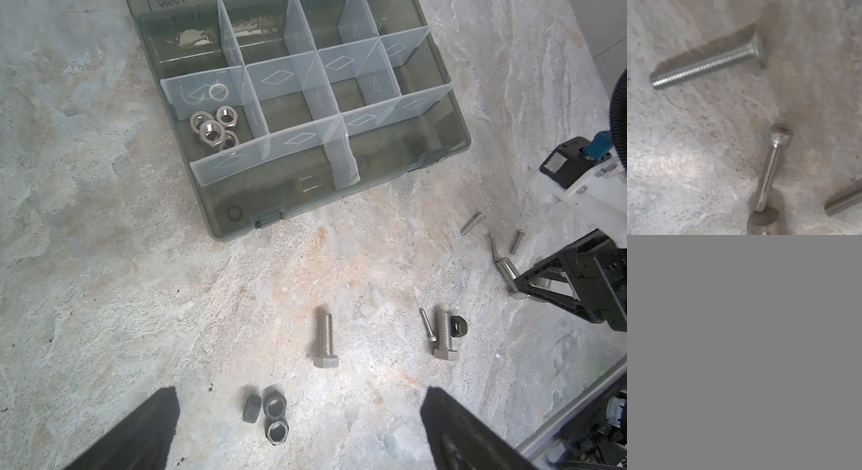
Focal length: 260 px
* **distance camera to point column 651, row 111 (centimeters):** 9.6
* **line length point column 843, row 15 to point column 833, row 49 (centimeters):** 0.9
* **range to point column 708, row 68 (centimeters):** 8.6
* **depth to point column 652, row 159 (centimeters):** 10.2
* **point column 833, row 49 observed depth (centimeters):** 8.7
